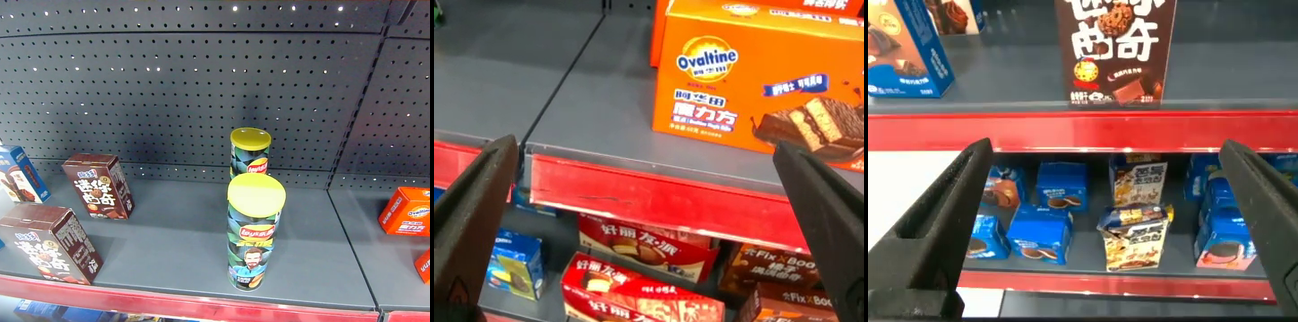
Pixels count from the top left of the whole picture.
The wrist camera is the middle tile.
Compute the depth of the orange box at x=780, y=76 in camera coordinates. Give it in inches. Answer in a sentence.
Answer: The depth is 9 inches.
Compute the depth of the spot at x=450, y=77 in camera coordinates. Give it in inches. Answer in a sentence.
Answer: The depth is 13 inches.
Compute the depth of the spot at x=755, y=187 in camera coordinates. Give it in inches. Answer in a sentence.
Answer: The depth is 10 inches.
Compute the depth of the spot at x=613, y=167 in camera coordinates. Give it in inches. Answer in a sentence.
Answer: The depth is 10 inches.
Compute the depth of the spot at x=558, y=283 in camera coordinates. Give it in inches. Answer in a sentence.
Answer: The depth is 25 inches.
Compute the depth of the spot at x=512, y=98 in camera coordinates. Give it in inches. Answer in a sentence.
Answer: The depth is 12 inches.
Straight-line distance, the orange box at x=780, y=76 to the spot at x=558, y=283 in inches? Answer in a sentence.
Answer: That's roughly 22 inches.
